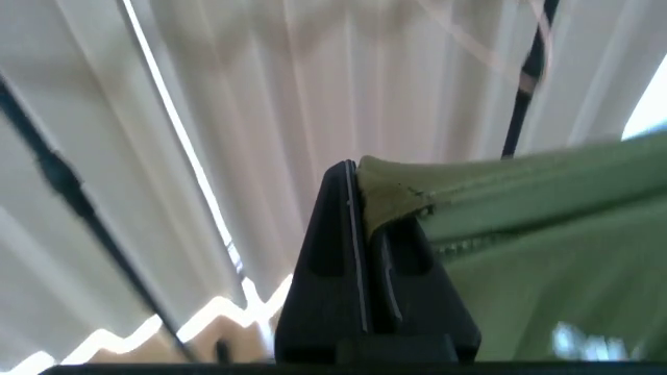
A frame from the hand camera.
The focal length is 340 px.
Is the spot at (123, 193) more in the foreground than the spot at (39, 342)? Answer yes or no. yes
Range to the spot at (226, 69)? I'd estimate 70.8 cm.
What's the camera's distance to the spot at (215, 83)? 71.9 cm, roughly.
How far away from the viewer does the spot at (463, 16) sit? Looks like 77.6 cm.
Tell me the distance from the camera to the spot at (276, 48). Looks like 70.2 cm.
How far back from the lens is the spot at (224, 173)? The spot at (224, 173) sits about 84.7 cm away.
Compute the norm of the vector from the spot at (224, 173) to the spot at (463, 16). approx 67.4 cm
